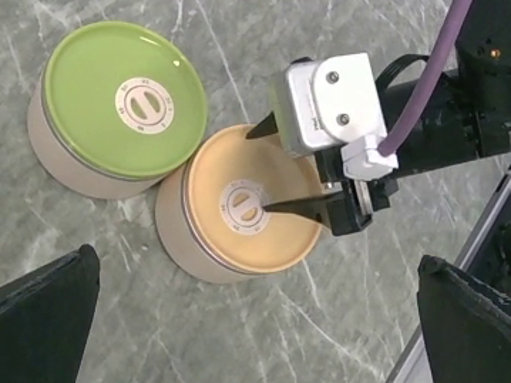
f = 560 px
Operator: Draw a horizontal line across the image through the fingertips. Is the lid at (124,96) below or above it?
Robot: above
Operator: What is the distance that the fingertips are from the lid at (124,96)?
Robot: around 10.9 inches
